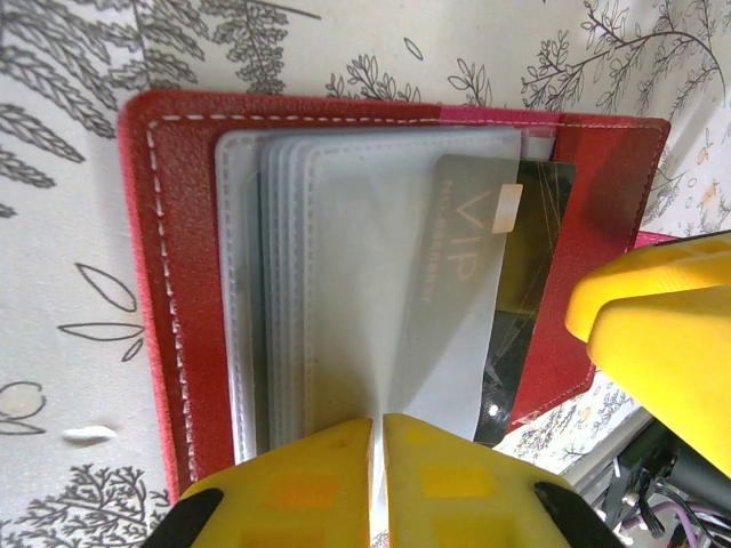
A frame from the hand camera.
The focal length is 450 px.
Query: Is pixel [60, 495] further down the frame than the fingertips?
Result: Yes.
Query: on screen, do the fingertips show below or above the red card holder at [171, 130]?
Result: Below.
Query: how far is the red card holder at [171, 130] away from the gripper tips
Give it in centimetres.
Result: ~7.0 centimetres.
